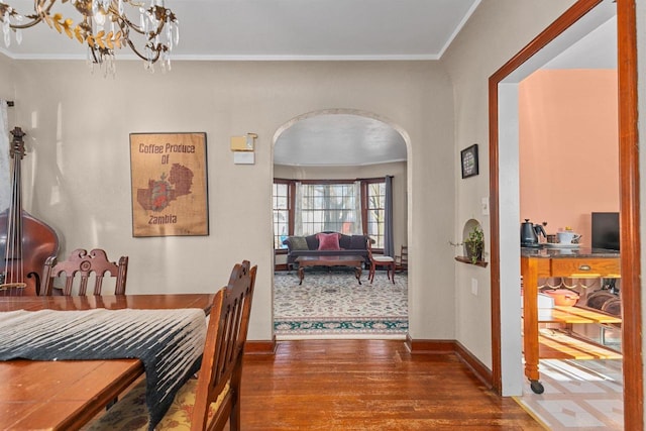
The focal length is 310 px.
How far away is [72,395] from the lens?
0.80 meters

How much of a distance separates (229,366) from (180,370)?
0.18m

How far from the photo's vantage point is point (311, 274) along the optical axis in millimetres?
7152

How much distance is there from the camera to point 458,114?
8.94 feet

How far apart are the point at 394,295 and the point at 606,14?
426cm

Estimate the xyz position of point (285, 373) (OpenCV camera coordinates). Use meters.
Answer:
(-0.30, 1.24, 2.43)

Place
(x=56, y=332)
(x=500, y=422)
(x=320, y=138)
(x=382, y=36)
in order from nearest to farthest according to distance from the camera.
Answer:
1. (x=56, y=332)
2. (x=500, y=422)
3. (x=382, y=36)
4. (x=320, y=138)

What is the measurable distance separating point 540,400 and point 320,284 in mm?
4280

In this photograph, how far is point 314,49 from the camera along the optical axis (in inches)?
102

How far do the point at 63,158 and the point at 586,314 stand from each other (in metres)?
4.45

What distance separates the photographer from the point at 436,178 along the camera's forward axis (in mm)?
2828

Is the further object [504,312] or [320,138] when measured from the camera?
[320,138]

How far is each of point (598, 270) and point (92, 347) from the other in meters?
2.75

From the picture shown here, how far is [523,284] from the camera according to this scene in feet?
7.00

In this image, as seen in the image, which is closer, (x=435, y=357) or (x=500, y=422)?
(x=500, y=422)

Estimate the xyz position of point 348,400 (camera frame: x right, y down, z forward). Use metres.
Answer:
(0.17, 1.22, 2.06)

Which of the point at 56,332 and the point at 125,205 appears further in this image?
the point at 125,205

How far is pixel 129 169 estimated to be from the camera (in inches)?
110

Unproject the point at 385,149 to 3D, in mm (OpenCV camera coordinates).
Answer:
(1256, -1327, 6305)

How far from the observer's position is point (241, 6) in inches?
82.2

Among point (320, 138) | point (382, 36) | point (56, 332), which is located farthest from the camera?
point (320, 138)

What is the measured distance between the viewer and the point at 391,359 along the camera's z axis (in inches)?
104

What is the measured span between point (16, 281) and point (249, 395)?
191 centimetres
